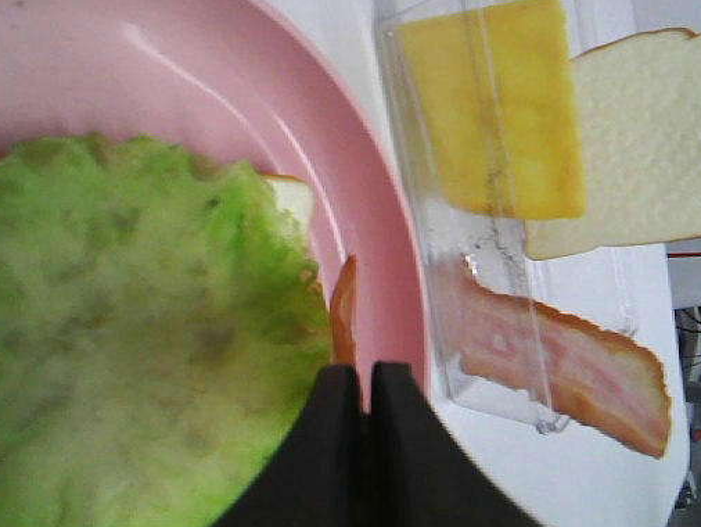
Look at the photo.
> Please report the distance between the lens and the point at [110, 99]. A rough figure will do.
18 centimeters
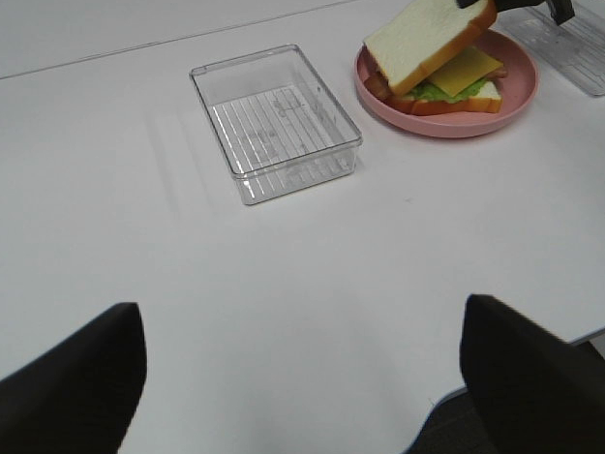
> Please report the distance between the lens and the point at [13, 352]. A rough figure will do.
39 centimeters
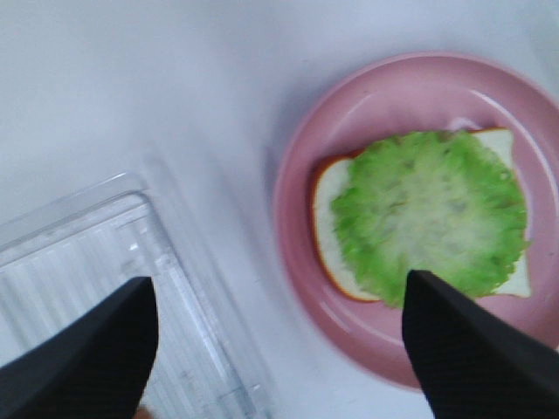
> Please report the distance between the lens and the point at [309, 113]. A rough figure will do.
26 centimeters
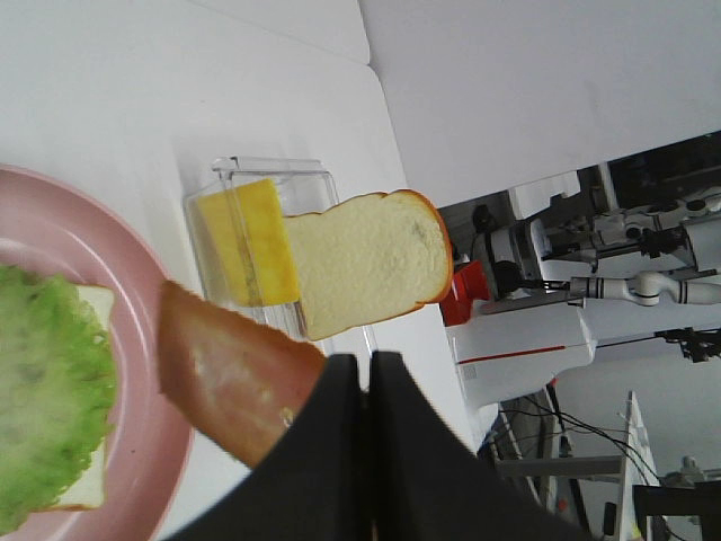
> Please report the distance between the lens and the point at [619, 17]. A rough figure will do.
62 centimeters
